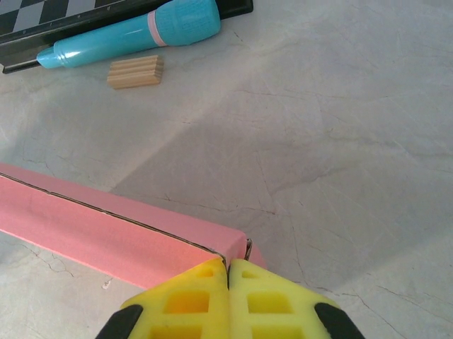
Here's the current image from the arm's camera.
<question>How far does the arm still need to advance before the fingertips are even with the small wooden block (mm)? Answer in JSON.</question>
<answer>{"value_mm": 251}</answer>
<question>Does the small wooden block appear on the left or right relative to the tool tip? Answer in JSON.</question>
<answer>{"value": "left"}</answer>
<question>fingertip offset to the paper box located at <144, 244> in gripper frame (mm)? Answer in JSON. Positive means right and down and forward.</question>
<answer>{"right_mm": -31, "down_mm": -1, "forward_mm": 13}</answer>
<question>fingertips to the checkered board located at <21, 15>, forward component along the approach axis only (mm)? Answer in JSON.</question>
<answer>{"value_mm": 335}</answer>
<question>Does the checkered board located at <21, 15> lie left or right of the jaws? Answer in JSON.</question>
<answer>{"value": "left"}</answer>
